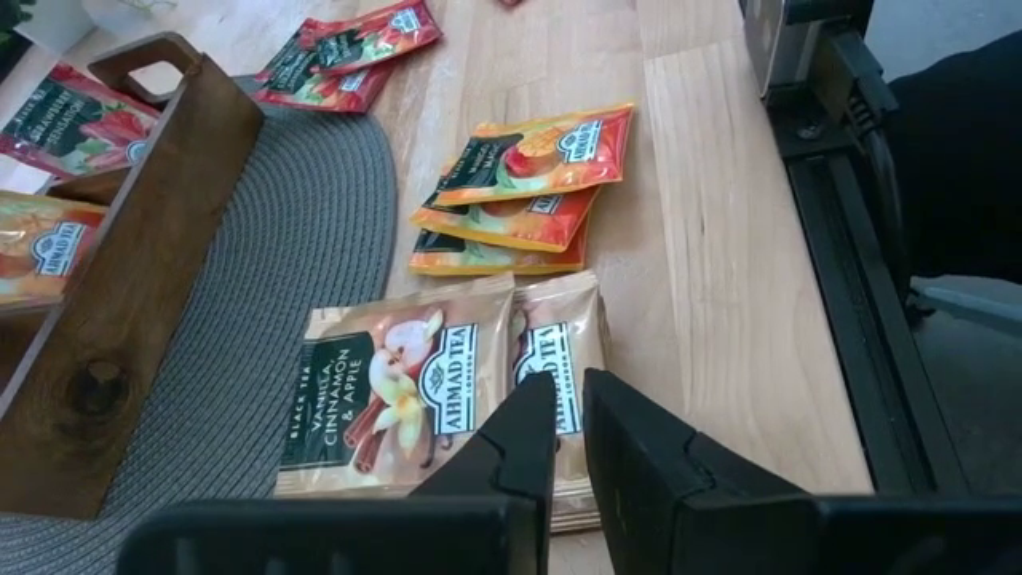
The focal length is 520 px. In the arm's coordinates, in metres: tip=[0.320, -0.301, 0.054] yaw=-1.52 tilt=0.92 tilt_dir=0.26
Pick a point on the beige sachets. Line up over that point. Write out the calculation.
Beige sachets: at (408, 400)
Spot straight below the gripper: (600, 447)
Error right in the picture ≈ -0.048 m
Error up in the picture ≈ 0.008 m
Picture right, in the arm's axes = (cos(yaw), sin(yaw)) = (cos(-1.52), sin(-1.52)) = (0.051, -0.999)
Picture up, in the arm's axes = (-sin(yaw), cos(yaw)) = (0.999, 0.051)
Move = error right × picture right + error up × picture up = -0.048 × (0.051, -0.999) + 0.008 × (0.999, 0.051) = (0.006, 0.048) m
Target = tip + move = (0.320, -0.301) + (0.006, 0.048) = (0.326, -0.253) m
Length of the move = √(0.006² + 0.048²) = 0.048 m
Lined up already (within 0.02 m)? 0.048 ≥ 0.02, so no
